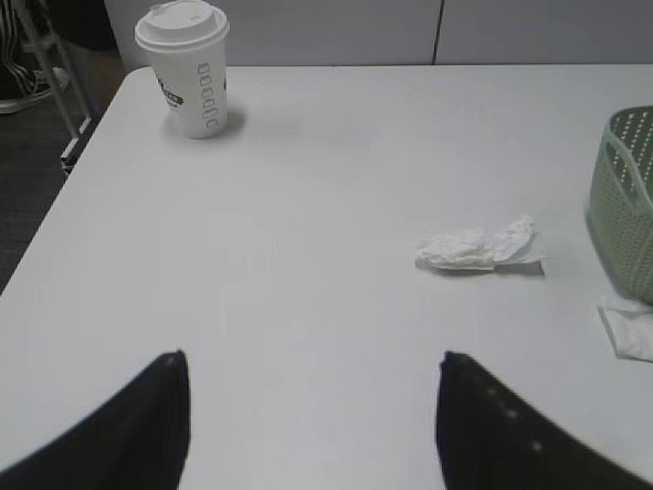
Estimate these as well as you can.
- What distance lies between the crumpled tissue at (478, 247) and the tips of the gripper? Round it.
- 37 cm
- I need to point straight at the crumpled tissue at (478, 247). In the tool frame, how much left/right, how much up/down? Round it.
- right by 15 cm, then down by 9 cm
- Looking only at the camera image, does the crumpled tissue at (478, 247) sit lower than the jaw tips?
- no
